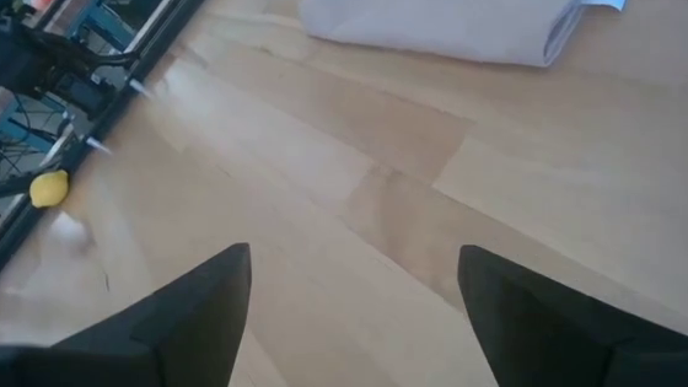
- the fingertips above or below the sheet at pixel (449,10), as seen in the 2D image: Below.
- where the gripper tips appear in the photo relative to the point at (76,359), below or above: Above.
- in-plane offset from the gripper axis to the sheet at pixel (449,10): Right: 3 inches; up: 3 inches.
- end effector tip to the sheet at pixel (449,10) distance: 9 inches.
